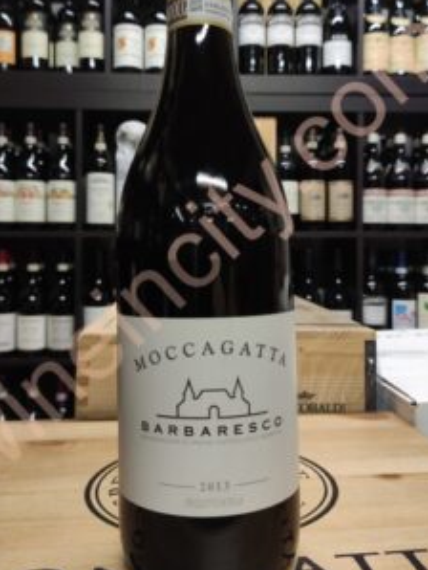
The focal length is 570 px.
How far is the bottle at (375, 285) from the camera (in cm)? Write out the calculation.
Edges: (373, 253), (373, 328)
Real size ≈ 21.6 cm
Size in pixels = 328 - 253 = 75 px
Depth = focal length × real size / size in pixels = 570 × 21.6 / 75 = 164.2 cm
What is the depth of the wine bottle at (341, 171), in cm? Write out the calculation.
Edges: (340, 129), (340, 223)
Real size ≈ 27.9 cm
Size in pixels = 223 - 129 = 94 px
Depth = focal length × real size / size in pixels = 570 × 27.9 / 94 = 169.2 cm
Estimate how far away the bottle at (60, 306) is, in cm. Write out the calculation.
Edges: (61, 261), (60, 352)
Real size ≈ 26.2 cm
Size in pixels = √((61 - 60)² + (352 - 261)²) = 91 px
Depth = focal length × real size / size in pixels = 570 × 26.2 / 91 = 164.1 cm
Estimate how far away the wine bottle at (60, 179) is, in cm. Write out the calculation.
Edges: (61, 123), (60, 224)
Real size ≈ 28.4 cm
Size in pixels = √((61 - 60)² + (224 - 123)²) = 101 px
Depth = focal length × real size / size in pixels = 570 × 28.4 / 101 = 160.3 cm
